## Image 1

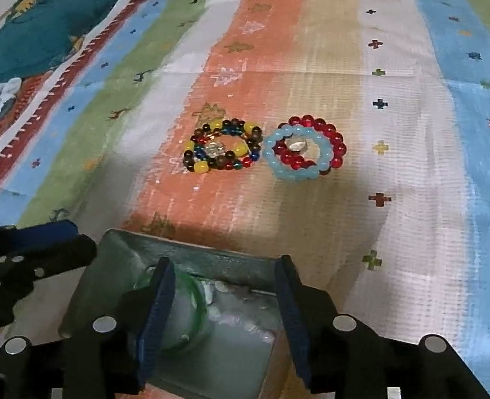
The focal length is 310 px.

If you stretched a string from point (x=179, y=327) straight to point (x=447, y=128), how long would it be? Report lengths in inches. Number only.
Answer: 12.0
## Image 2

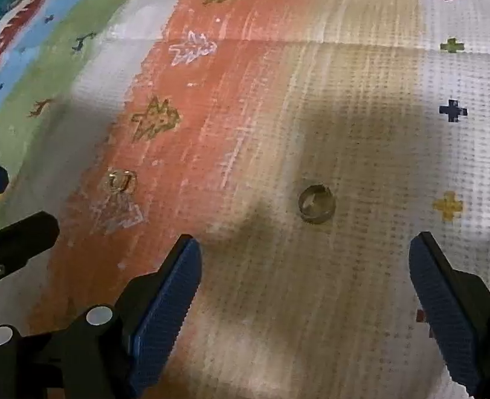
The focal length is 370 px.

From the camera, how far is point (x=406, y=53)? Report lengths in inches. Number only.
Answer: 8.2
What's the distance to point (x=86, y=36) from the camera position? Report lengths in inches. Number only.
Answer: 13.1
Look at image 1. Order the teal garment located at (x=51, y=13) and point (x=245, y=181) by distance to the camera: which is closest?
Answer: point (x=245, y=181)
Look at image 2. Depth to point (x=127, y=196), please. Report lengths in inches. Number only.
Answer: 9.0
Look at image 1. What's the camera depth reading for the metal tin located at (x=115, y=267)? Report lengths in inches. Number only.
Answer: 8.6
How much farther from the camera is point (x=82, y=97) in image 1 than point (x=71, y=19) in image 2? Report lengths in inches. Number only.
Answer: 3.4
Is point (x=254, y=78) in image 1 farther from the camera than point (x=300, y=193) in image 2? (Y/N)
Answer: Y
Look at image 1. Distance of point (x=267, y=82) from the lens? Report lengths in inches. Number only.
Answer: 13.9
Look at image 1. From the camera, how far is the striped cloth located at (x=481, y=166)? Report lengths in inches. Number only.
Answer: 9.0
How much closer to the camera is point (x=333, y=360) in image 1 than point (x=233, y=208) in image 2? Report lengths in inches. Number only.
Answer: 5.2
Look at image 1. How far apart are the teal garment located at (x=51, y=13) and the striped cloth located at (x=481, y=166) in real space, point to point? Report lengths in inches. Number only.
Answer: 36.4
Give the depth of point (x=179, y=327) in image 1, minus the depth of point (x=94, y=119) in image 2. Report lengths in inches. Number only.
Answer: -2.2
